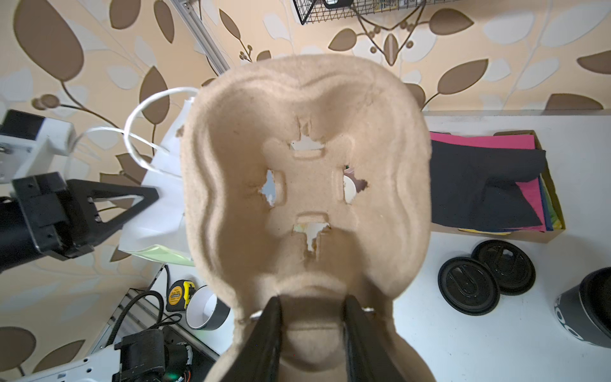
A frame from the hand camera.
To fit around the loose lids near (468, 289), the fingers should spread 8.4 cm.
